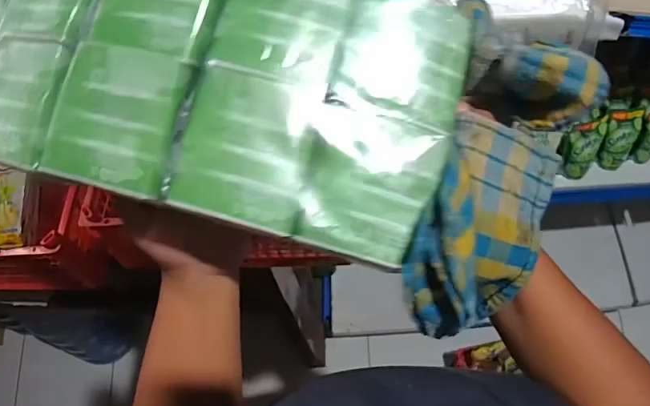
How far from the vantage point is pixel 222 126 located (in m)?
0.25

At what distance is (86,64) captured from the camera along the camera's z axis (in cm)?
24.1

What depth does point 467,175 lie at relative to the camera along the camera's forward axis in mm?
277

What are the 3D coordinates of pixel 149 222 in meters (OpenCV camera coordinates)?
(-0.116, 0.012, 0.313)

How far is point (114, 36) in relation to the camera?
243 mm

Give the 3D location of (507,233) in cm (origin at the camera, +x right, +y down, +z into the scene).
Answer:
(10.9, 1.7, 27.9)

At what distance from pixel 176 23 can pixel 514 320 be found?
28.1cm

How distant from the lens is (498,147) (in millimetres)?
281

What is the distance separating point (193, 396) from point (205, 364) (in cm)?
2.8

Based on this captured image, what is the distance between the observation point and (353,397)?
1.030 feet

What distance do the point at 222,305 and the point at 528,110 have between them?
246mm

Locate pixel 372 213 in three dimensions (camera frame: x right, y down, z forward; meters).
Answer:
(0.025, 0.006, 0.256)

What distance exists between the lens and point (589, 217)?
1.27 metres

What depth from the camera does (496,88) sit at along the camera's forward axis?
11.03 inches

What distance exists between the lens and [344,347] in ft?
4.34

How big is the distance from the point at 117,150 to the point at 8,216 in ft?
1.67
